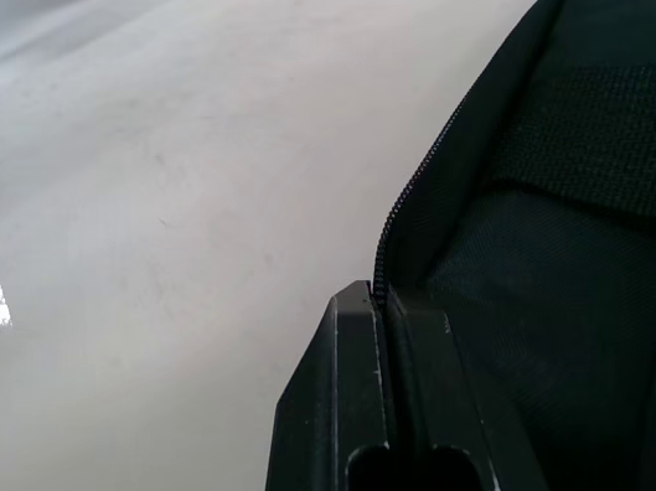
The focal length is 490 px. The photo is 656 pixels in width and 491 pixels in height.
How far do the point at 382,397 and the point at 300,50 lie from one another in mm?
175

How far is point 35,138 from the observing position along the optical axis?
0.214 m

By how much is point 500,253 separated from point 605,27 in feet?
0.277

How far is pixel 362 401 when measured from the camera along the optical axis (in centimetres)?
6.1

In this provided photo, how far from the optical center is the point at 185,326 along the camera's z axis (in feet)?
0.453

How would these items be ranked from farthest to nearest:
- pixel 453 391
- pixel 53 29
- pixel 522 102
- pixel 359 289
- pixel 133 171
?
pixel 53 29 > pixel 133 171 > pixel 522 102 > pixel 359 289 > pixel 453 391

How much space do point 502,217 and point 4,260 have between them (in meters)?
0.169

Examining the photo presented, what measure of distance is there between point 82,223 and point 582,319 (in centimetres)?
16.1

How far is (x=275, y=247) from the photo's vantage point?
0.480ft

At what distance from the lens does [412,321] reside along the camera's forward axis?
7.3 cm

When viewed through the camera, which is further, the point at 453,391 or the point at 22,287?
the point at 22,287

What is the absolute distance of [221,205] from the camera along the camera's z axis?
163 millimetres

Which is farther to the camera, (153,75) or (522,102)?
(153,75)

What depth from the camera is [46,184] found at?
0.637 ft

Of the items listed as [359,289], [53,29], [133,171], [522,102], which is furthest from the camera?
[53,29]

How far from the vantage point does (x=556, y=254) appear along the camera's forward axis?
10.6cm

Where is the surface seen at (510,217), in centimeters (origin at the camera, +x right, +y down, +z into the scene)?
(4.3, -0.7, 11.4)

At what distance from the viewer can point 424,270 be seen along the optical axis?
0.360ft

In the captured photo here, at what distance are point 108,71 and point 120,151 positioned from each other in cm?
6.0

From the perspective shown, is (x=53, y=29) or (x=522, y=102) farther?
(x=53, y=29)

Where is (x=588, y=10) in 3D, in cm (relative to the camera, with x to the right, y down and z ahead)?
(8.1, -7.3, 14.9)

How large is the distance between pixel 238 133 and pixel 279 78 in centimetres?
3.1

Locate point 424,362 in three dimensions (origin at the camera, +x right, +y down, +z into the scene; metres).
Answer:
(0.013, 0.016, 0.066)
